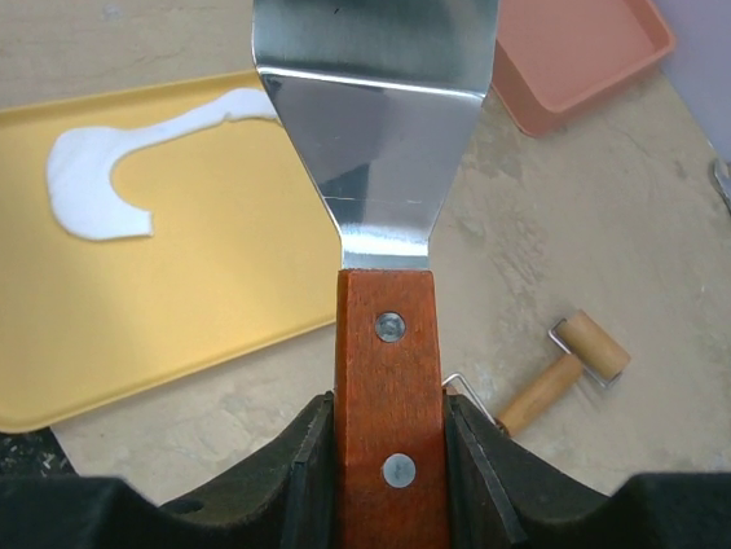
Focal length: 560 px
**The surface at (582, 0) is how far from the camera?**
Approx. 62 cm

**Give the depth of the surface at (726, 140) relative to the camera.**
Approx. 62 cm

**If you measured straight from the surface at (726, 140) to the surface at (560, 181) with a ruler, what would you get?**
Approx. 24 cm

